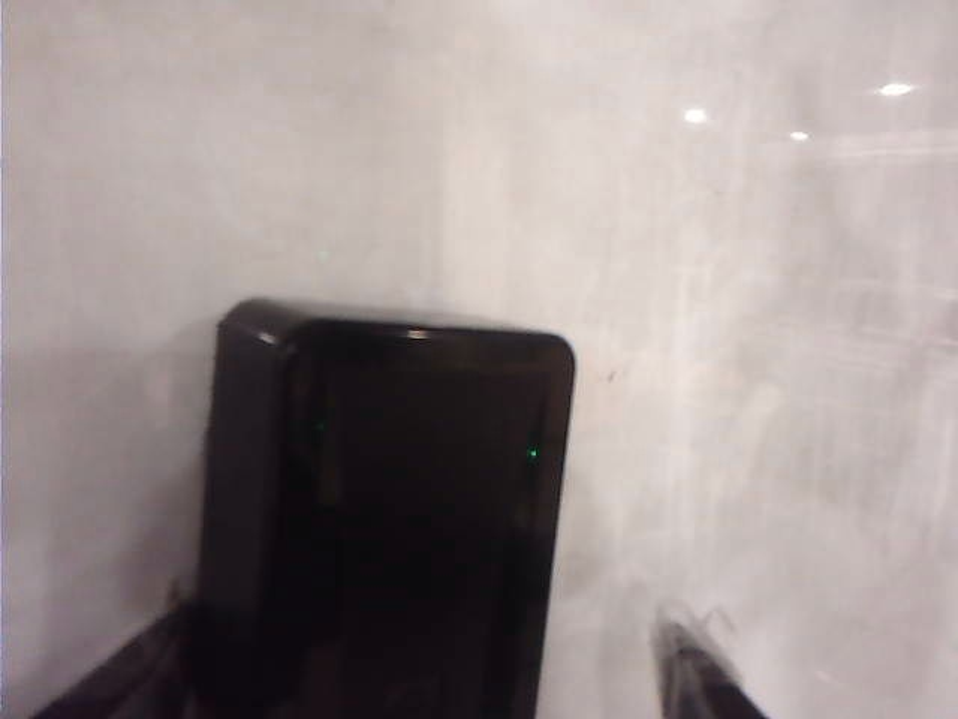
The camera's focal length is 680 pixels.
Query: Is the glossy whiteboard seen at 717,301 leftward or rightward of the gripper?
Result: Right, that's it.
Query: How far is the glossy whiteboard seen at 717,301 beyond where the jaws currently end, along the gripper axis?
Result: Something like 9.3 centimetres.
